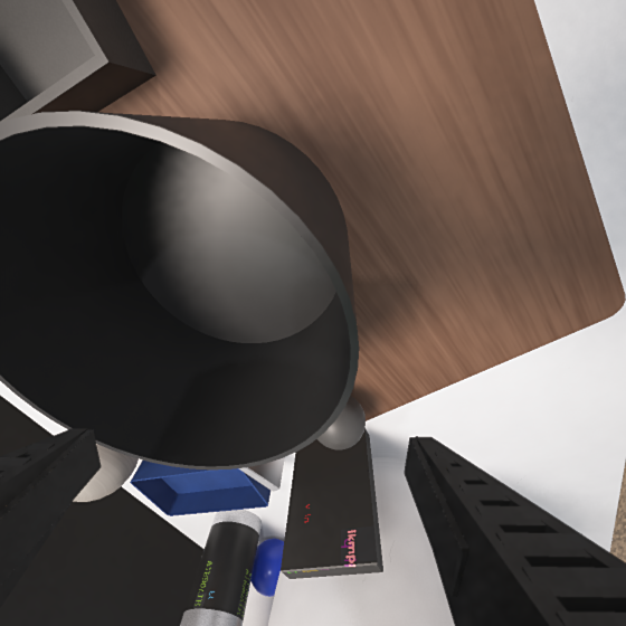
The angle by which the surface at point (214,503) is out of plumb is 0 degrees.
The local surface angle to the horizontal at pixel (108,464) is 65 degrees.
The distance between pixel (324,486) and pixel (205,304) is 17.0 cm.
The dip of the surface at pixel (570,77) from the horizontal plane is 0 degrees.
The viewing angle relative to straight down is 32 degrees.
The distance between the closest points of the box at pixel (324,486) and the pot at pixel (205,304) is 11.6 cm.
